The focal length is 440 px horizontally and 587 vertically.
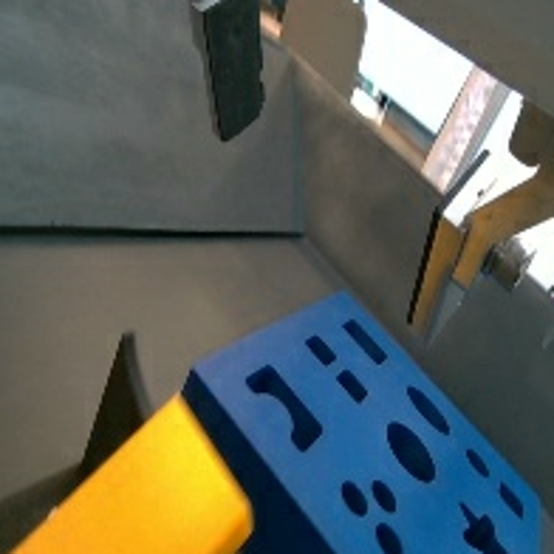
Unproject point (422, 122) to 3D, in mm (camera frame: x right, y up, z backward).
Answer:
(805, 638, -2399)

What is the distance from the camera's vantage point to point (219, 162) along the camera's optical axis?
511 mm

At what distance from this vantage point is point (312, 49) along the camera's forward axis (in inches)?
71.66

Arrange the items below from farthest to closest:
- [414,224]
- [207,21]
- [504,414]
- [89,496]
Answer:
1. [414,224]
2. [504,414]
3. [89,496]
4. [207,21]

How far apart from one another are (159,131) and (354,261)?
28.7cm

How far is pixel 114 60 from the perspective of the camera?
417mm

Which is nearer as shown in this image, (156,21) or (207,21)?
(207,21)

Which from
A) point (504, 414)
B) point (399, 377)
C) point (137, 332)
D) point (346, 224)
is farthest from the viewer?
point (346, 224)

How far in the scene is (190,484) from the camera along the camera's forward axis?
0.537 feet

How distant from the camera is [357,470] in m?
0.273

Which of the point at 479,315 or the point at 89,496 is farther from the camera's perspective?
the point at 479,315

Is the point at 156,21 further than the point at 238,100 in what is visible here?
Yes

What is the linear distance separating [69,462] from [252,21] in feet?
0.647

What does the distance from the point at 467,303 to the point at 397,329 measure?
90 mm

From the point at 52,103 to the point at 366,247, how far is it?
38.8 centimetres

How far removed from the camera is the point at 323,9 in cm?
174.7

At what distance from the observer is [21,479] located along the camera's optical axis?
22.4 cm

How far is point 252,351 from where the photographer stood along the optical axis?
0.989 feet

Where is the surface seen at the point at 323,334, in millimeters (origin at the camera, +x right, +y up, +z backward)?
(39, -36, -366)

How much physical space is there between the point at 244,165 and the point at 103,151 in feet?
0.620

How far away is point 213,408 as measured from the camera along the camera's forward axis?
25.6 centimetres

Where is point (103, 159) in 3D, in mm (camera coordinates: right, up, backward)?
(-152, 77, -396)

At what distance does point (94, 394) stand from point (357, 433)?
172 mm
